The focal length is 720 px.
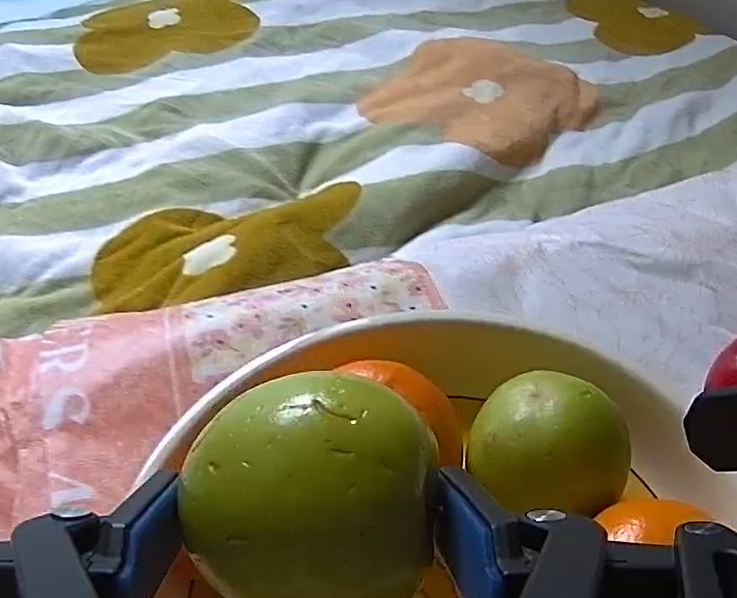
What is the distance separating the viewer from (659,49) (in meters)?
0.912

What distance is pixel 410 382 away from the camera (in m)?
0.221

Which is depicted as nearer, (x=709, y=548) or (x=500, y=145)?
(x=709, y=548)

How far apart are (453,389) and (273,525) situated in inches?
5.58

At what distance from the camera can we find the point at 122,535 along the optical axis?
0.105 meters

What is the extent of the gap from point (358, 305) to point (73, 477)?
0.136 meters

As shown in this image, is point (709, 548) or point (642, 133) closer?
point (709, 548)

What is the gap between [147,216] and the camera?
2.180ft

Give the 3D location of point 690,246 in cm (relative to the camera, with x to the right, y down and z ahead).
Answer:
(16.1, -2.7, 33.4)

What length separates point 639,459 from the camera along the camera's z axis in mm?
232

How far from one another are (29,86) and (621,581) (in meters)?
0.931

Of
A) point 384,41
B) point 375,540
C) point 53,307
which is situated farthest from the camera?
point 384,41

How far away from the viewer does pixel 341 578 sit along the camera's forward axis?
12.0 cm

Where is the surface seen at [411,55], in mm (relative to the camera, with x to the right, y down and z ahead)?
(58, -311, 886)

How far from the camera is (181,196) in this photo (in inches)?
27.01

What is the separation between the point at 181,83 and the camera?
2.744 feet

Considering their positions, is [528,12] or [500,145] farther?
[528,12]

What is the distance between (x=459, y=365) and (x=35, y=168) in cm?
64.2

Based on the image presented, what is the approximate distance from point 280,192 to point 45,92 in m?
0.379

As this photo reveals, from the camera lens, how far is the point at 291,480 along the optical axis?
121mm

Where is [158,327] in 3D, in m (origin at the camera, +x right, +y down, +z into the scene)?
(-0.087, 0.012, 0.291)

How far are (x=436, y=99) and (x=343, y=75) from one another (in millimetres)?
125

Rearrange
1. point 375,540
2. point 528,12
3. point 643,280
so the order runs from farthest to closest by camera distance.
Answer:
point 528,12, point 643,280, point 375,540
